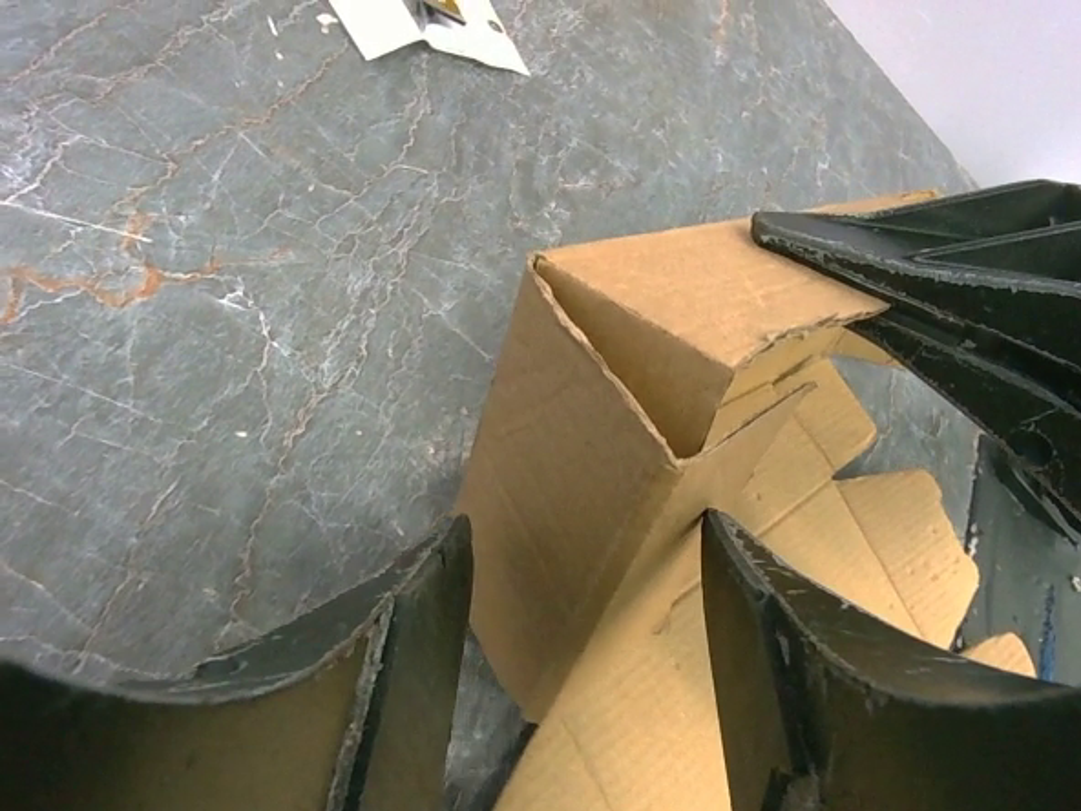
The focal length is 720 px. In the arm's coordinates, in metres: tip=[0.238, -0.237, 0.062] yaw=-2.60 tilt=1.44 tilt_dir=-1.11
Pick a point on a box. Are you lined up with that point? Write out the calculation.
Box: at (667, 388)
Where the gripper would land if lowered vertically: (584, 533)
Gap right in the image ≈ -0.009 m (as if seen from straight overhead; perspective puts the point's pixel right of the landing spot)
Gap up in the image ≈ 0.009 m
Image right, in the arm's axes = (cos(yaw), sin(yaw)) = (cos(-2.60), sin(-2.60)) = (-0.857, -0.516)
Image up, in the arm's axes = (-sin(yaw), cos(yaw)) = (0.516, -0.857)
Move = gap right × image right + gap up × image up = -0.009 × (-0.857, -0.516) + 0.009 × (0.516, -0.857) = (0.012, -0.003) m
New position = tip + move = (0.238, -0.237) + (0.012, -0.003) = (0.250, -0.240) m
Distance to move = √(0.012² + (-0.003)²) = 0.012 m
Lined up (within 0.02 m)? 0.012 < 0.02, so yes
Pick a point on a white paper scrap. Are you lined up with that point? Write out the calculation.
White paper scrap: at (481, 44)
Where the gripper would land if lowered vertically: (584, 533)
Gap right in the image ≈ -0.024 m
Gap up in the image ≈ 0.232 m
Image right, in the arm's axes = (cos(yaw), sin(yaw)) = (cos(-2.60), sin(-2.60)) = (-0.857, -0.516)
Image up, in the arm's axes = (-sin(yaw), cos(yaw)) = (0.516, -0.857)
Move = gap right × image right + gap up × image up = -0.024 × (-0.857, -0.516) + 0.232 × (0.516, -0.857) = (0.140, -0.186) m
New position = tip + move = (0.238, -0.237) + (0.140, -0.186) = (0.378, -0.423) m
Distance to move = √(0.140² + (-0.186)²) = 0.233 m
Lined up (within 0.02 m)? 0.233 ≥ 0.02, so no
